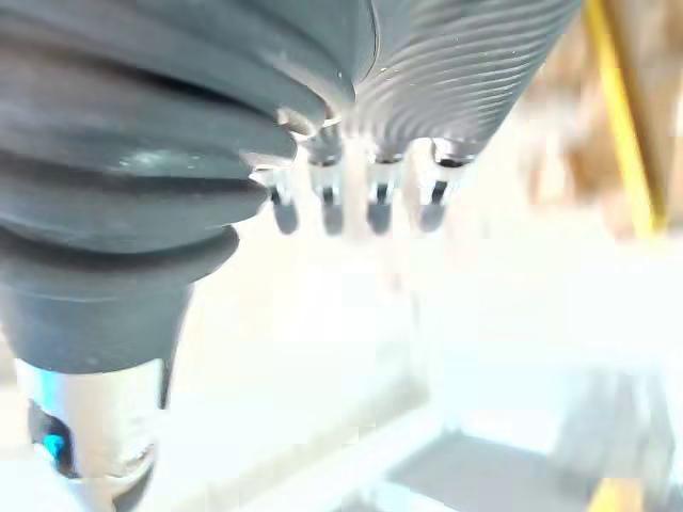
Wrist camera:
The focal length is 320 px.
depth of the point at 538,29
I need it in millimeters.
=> about 64 mm
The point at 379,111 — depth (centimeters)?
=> about 9.2 cm
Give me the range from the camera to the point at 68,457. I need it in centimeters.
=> about 7.1 cm
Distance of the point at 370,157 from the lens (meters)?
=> about 0.133 m
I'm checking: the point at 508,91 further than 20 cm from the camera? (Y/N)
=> N
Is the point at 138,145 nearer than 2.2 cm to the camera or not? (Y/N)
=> N
